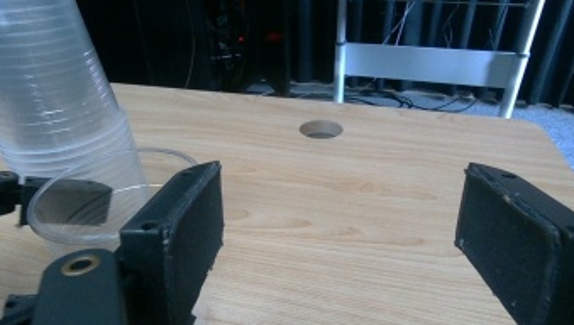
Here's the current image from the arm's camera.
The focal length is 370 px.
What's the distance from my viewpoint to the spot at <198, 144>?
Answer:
Approximately 0.402 m.
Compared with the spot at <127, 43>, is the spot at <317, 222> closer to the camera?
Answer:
Yep.
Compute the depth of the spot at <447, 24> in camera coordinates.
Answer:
Approximately 1.861 m.
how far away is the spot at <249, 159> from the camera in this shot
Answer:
Approximately 0.370 m.
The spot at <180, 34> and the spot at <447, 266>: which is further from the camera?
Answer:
The spot at <180, 34>.
